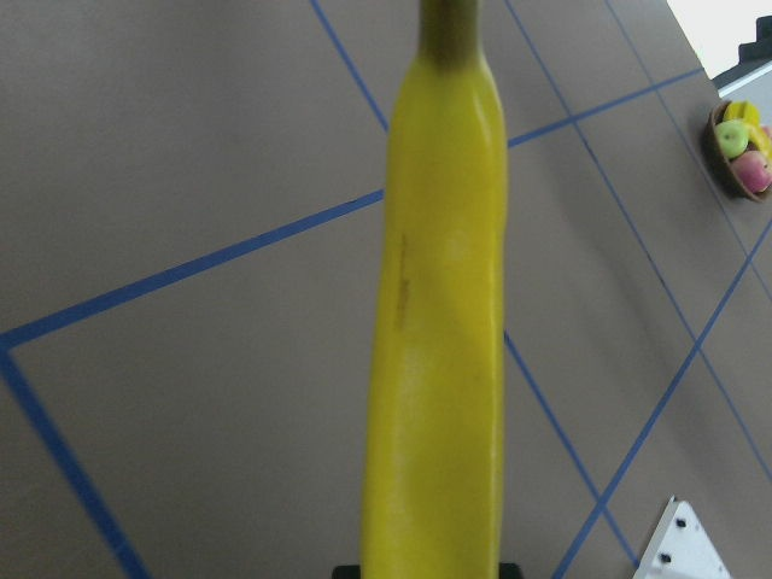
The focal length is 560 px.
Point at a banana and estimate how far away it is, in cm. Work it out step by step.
Location: (436, 421)
Edges: (381, 287), (501, 293)
Span in the image = sqrt((501 - 381)^2 + (293 - 287)^2) = 120 px
True span ≈ 2.8 cm
Depth = focal length * true span / span in the image = 560 * 2.8 / 120 = 13.1 cm
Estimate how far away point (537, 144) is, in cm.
75.6
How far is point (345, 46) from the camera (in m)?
0.58
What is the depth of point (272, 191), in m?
0.47
